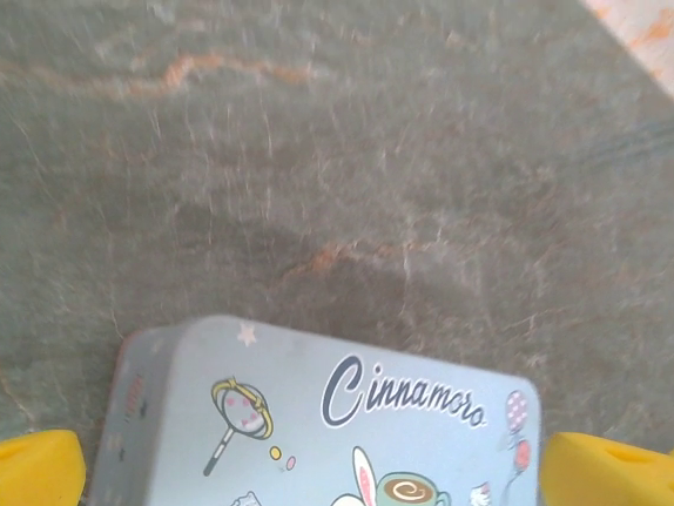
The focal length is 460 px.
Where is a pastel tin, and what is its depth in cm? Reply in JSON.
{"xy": [260, 443], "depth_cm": 12.9}
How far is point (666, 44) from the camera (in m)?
0.524
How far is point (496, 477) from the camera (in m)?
0.187
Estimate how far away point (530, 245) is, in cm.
35.7
